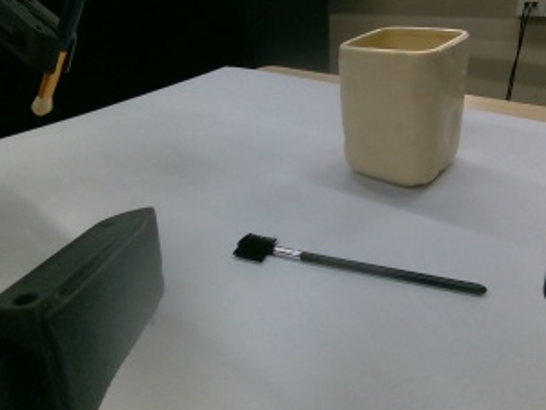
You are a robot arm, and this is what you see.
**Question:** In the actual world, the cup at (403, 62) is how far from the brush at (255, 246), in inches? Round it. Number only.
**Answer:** 6

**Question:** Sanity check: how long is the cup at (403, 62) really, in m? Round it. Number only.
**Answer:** 0.14

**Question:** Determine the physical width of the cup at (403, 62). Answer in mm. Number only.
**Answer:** 96

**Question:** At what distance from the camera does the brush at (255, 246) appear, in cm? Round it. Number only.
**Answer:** 28

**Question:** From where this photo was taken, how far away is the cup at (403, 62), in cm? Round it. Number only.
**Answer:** 27

